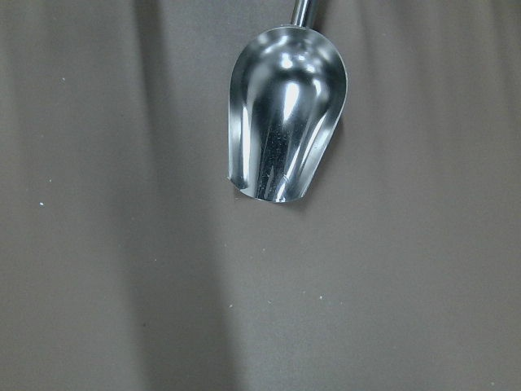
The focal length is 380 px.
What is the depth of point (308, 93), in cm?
32.5
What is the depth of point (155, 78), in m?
0.353
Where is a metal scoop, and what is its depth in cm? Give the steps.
Pixel: (288, 89)
Edge pixels: (287, 25), (287, 200)
Span in pixels = 200 − 25 = 175 px
Actual span ≈ 14.8 cm
Depth = focal length × actual span ÷ span in pixels = 380 × 14.8 ÷ 175 = 32.1 cm
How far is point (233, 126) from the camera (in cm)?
32.9
